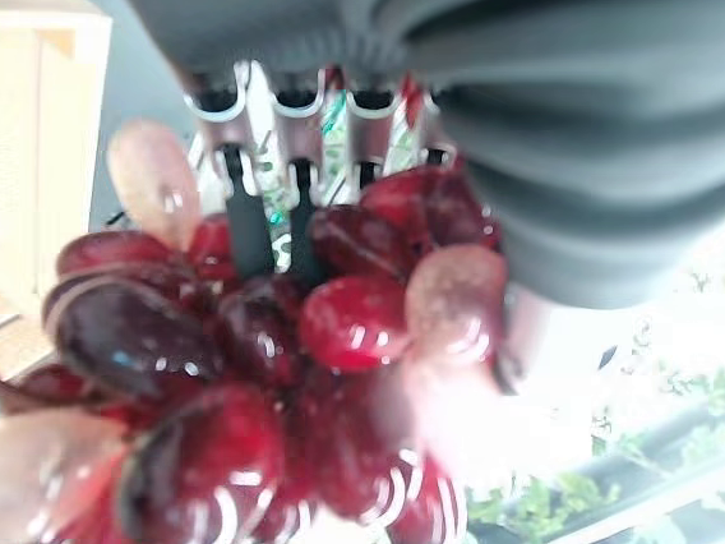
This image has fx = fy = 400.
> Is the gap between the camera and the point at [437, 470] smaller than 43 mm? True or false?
False
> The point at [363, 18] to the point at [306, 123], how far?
~70 mm
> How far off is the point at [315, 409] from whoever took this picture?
~94 mm
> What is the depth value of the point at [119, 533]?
~73 mm
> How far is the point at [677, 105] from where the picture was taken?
~48 mm
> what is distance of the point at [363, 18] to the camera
~64 mm
